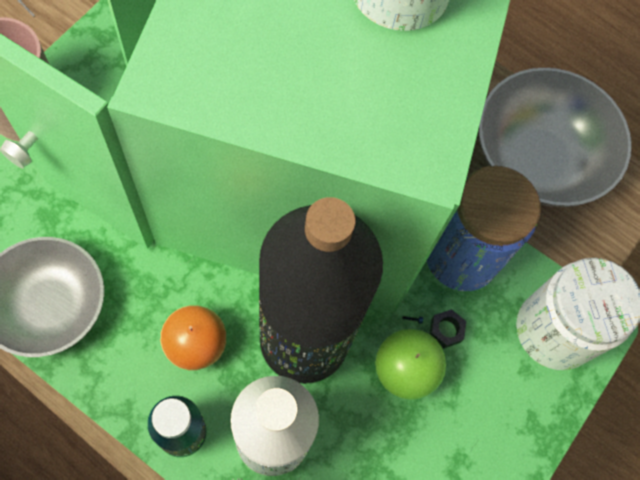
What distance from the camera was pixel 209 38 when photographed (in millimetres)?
570

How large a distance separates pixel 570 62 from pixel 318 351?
126.1cm

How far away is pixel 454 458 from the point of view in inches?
29.28

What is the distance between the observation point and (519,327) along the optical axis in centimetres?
77.8

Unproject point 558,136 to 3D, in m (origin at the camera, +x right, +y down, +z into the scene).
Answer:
(0.263, -0.114, 0.872)

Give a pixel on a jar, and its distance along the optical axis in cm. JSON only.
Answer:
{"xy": [579, 314], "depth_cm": 68.2}

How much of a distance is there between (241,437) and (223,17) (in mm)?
317

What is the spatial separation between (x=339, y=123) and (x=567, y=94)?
0.41m

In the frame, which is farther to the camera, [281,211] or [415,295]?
[415,295]

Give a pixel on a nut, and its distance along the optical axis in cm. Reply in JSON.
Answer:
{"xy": [452, 319], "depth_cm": 78.0}

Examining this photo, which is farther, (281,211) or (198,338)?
(198,338)

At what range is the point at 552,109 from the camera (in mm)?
873

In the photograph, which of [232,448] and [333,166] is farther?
[232,448]

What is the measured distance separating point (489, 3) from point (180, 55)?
23.6cm

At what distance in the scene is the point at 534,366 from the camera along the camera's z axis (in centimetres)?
78.1

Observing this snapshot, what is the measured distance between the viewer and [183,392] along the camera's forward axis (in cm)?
74.8

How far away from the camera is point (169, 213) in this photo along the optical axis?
2.310 ft

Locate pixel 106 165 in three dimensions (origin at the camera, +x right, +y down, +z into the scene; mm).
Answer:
(-170, -59, 627)

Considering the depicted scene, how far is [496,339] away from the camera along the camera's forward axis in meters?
0.79
